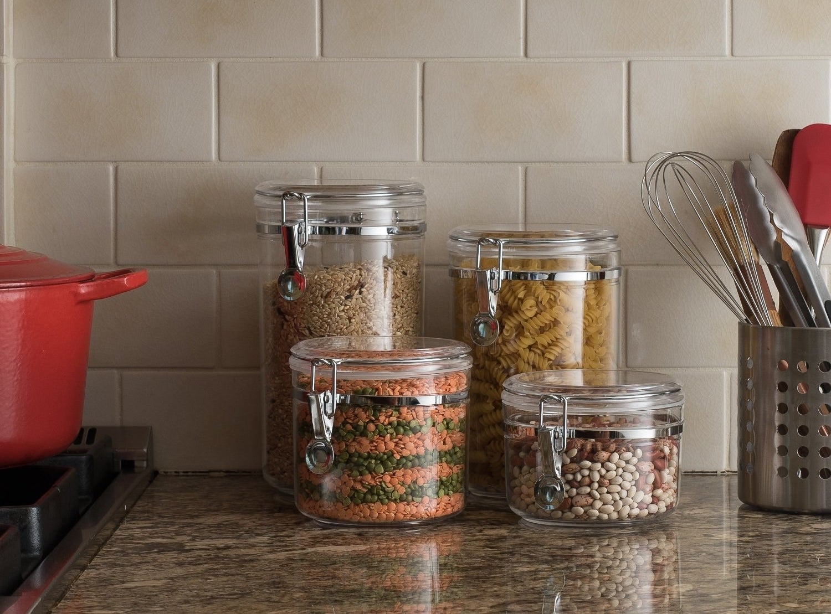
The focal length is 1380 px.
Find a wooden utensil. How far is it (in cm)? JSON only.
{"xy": [784, 154], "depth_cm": 113.4}
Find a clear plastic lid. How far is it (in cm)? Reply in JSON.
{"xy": [383, 356], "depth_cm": 99.9}
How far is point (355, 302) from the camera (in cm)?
106.1
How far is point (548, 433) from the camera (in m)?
0.983
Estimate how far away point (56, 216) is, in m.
1.184
